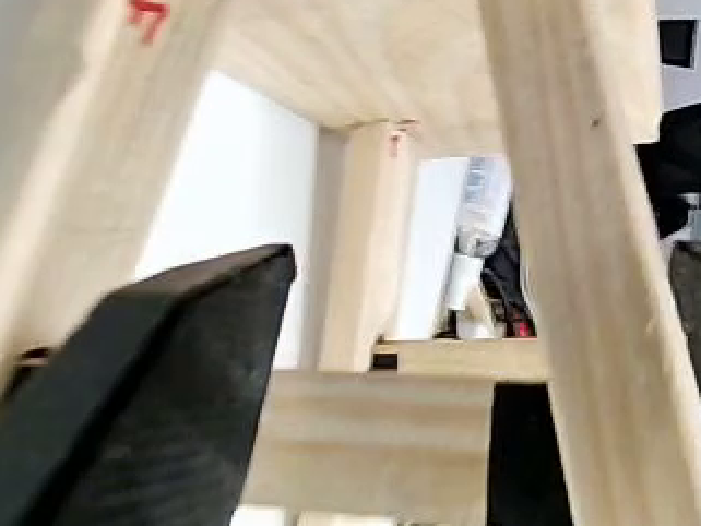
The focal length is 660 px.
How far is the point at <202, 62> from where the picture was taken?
18.1 centimeters
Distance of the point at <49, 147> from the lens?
15.0 centimeters
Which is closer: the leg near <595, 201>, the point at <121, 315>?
the point at <121, 315>
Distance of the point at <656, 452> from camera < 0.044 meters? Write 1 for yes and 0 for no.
0
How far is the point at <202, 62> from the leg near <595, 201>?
11.9 centimeters
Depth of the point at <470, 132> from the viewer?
30.8 centimeters
